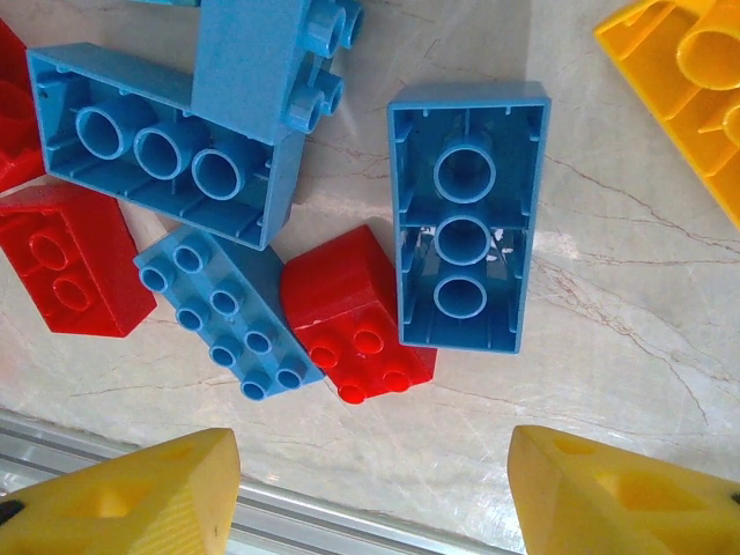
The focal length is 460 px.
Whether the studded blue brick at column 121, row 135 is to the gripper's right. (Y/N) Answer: N
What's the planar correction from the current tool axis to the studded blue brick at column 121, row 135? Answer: left: 2.4 inches; up: 2.2 inches
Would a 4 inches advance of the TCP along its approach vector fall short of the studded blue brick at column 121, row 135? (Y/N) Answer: N
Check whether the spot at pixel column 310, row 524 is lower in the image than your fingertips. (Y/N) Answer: Y
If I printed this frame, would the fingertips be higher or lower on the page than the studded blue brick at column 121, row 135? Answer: lower
